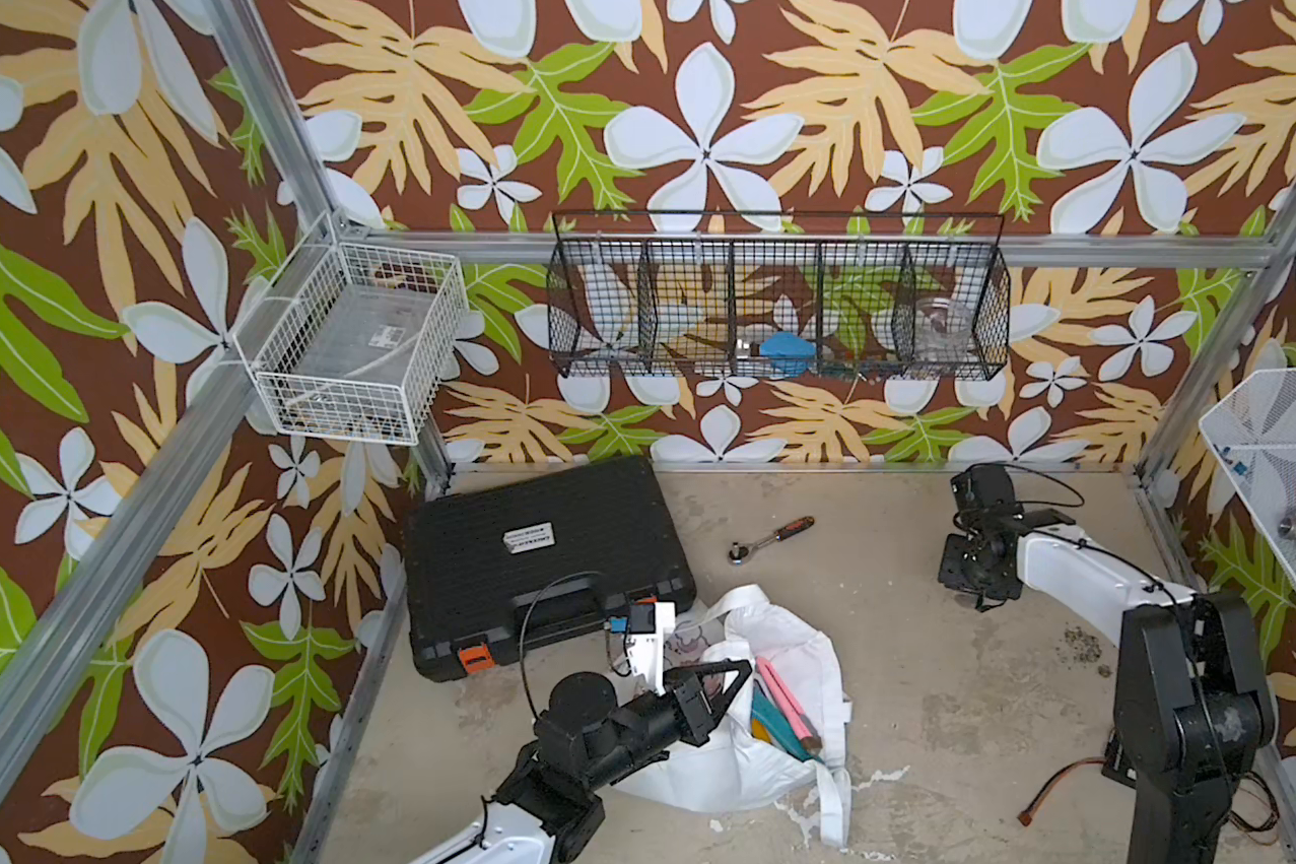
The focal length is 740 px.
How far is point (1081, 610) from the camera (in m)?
0.67
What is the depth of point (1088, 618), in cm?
65.3
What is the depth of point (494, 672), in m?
1.00
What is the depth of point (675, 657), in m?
0.98
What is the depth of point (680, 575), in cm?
100.6
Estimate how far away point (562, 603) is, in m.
0.98
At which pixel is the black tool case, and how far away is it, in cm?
(494, 571), 99.6 cm
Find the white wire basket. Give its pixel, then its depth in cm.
(356, 339), 86.5 cm
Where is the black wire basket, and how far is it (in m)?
(656, 312), 1.007 m
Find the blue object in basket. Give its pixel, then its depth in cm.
(791, 353), 96.1 cm
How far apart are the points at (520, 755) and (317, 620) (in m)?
0.43
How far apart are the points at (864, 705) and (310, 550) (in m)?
0.72
